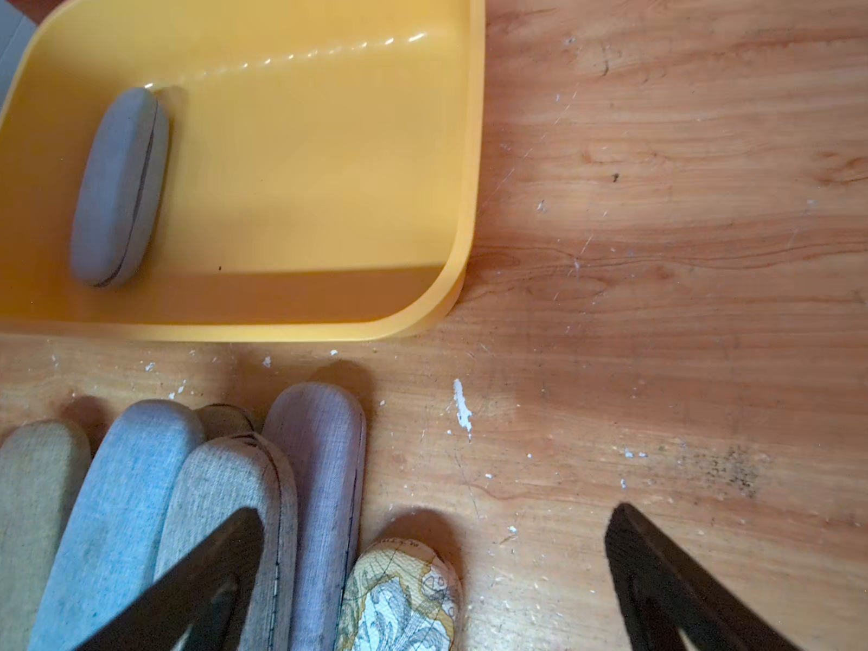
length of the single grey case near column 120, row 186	161 mm
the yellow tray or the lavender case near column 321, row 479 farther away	the lavender case
